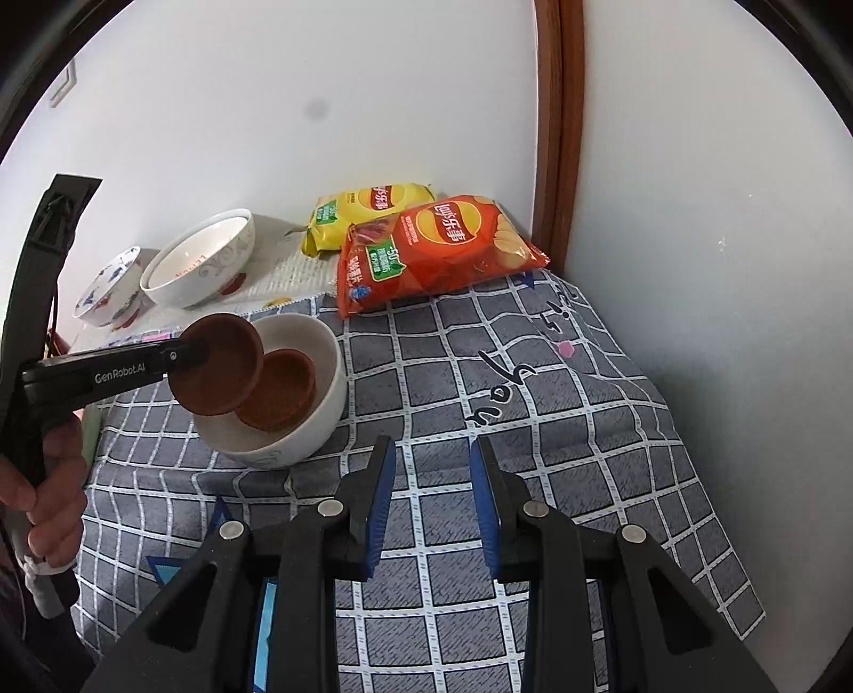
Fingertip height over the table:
3 in
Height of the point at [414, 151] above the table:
3 in
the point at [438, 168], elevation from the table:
2 in
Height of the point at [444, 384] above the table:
0 in
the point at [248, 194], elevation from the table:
3 in
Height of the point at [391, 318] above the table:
0 in
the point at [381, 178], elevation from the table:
2 in
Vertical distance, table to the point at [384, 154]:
3 in
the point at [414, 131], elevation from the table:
5 in
